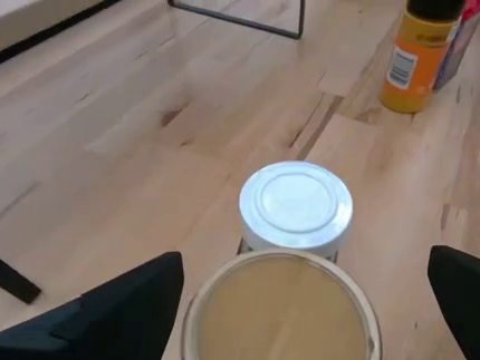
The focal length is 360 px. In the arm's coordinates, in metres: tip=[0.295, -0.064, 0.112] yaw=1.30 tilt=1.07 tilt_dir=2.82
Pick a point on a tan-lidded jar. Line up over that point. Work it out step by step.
Tan-lidded jar: pixel (281, 341)
Where the gripper would land: (299, 284)
Gap right in the picture ≈ -0.006 m
Gap up in the picture ≈ -0.017 m
Picture right, in the arm's axes = (cos(yaw), sin(yaw)) = (cos(1.30), sin(1.30)) = (0.267, 0.964)
Picture up, in the arm's axes = (-sin(yaw), cos(yaw)) = (-0.964, 0.267)
Move = gap right · picture right + gap up · picture up = -0.006 · (0.267, 0.964) + (-0.017) · (-0.964, 0.267) = (0.015, -0.010) m
Target = tip + move = (0.295, -0.064) + (0.015, -0.010) = (0.310, -0.074) m
Length of the move = √(0.015² + (-0.010)²) = 0.018 m
Lined up already (within 0.02 m)? 0.018 < 0.02, so yes
